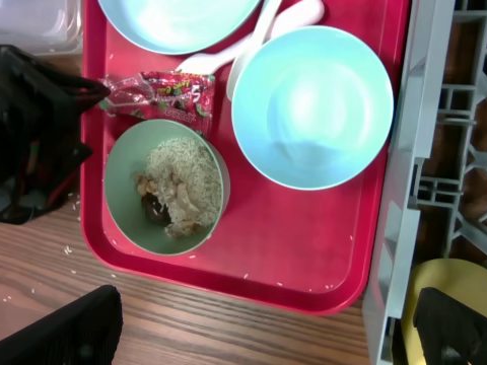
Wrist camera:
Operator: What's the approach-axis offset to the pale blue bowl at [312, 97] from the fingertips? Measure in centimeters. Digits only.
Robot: 21.8
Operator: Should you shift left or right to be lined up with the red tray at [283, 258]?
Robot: right
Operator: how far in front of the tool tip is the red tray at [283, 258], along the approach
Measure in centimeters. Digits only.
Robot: 18.1
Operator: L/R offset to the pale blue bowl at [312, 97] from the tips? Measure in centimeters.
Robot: 3.8 right
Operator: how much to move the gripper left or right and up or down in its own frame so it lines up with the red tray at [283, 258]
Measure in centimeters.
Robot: 1.4 right, then 12.3 down
